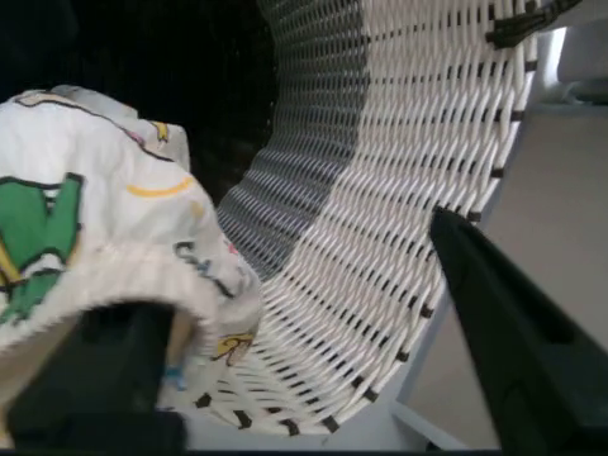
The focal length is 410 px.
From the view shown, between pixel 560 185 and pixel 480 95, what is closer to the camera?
pixel 480 95

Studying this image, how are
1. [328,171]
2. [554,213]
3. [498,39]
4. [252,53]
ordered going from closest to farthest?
[498,39], [328,171], [252,53], [554,213]

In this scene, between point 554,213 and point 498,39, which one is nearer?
point 498,39

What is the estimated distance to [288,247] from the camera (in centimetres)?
38.7

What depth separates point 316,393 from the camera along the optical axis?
0.886 ft

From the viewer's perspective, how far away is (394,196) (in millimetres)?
329

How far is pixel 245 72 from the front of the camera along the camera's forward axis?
49.0 centimetres

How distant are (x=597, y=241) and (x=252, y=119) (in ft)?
2.557

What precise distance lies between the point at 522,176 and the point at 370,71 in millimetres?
789

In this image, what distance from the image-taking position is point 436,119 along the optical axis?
314 mm

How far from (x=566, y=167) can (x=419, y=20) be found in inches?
32.01

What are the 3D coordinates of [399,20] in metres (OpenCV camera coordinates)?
(0.077, -0.167, 0.333)

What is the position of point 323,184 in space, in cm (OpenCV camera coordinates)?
(1.9, -4.2, 39.4)

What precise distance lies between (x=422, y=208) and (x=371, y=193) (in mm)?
55

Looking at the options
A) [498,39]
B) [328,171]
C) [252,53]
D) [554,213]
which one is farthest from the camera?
[554,213]

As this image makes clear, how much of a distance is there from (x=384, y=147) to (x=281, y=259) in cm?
13.6

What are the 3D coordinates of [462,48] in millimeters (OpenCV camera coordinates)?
(113, -127, 296)

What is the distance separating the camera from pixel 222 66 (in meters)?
0.499

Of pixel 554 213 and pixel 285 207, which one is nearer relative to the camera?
pixel 285 207

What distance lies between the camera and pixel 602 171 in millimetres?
911

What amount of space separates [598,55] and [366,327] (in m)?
0.958

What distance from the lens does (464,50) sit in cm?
29.6

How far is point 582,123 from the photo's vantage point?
3.174ft
